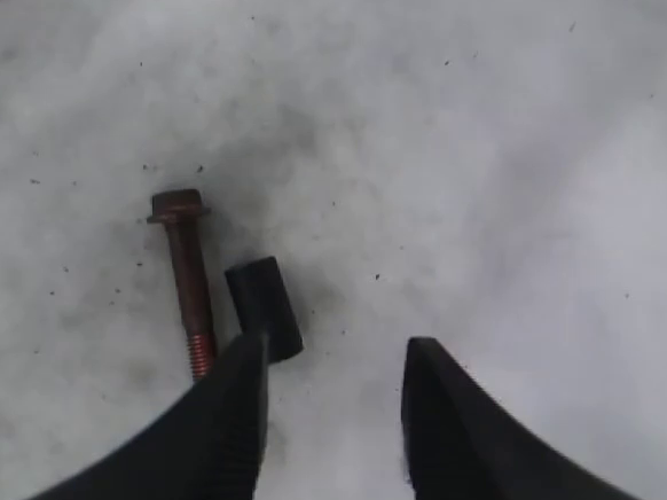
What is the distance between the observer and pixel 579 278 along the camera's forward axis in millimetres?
236

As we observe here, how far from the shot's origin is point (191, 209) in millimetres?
181

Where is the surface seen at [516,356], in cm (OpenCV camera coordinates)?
(7.2, 4.1, 22.5)

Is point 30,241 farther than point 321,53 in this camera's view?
No

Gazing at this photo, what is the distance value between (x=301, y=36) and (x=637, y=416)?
204 millimetres

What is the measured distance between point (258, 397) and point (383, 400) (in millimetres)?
110

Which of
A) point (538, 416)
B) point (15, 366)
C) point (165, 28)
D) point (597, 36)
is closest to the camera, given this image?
point (15, 366)

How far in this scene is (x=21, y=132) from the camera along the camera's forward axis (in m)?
0.18

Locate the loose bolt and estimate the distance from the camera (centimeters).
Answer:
(188, 276), 18.4 centimeters

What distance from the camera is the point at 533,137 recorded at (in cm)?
23.5

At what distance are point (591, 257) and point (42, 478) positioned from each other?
216mm

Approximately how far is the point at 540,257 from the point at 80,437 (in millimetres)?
179

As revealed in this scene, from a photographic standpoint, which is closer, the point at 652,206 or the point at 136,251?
the point at 136,251

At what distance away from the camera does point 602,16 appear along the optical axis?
250 millimetres

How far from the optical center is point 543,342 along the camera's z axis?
229 millimetres

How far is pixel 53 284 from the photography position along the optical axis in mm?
181

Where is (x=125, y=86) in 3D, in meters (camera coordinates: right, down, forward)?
(-0.071, -0.056, 0.192)

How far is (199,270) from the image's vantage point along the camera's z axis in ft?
0.61
